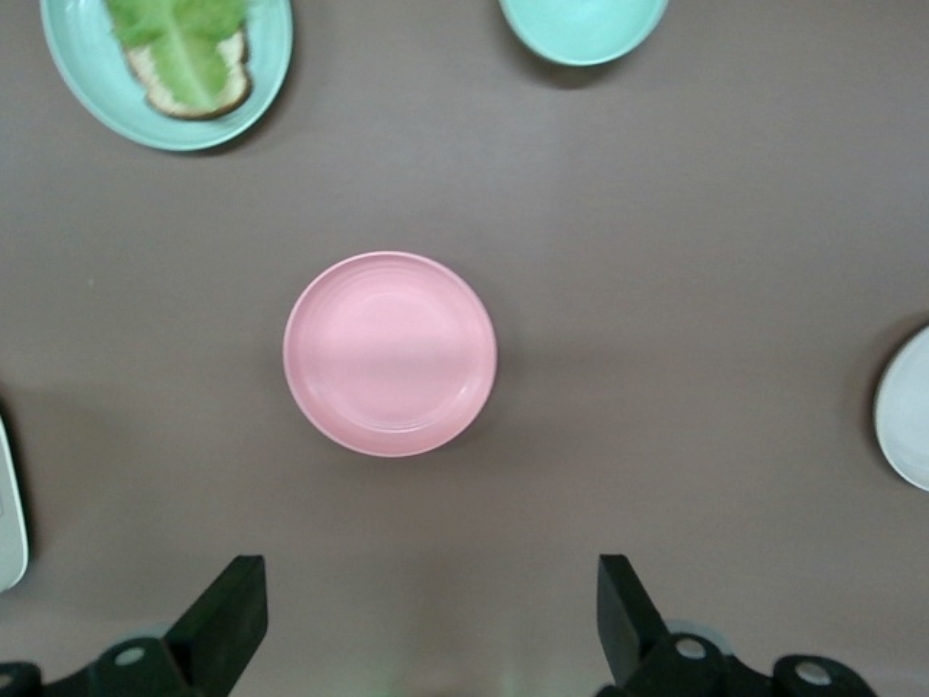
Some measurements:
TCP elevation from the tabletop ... 391 mm
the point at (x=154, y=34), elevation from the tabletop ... 31 mm
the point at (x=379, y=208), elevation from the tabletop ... 0 mm
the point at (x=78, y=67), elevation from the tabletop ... 17 mm
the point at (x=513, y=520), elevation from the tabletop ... 0 mm
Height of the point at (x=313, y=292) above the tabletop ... 20 mm
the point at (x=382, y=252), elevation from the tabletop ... 19 mm
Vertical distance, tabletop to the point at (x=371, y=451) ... 23 mm
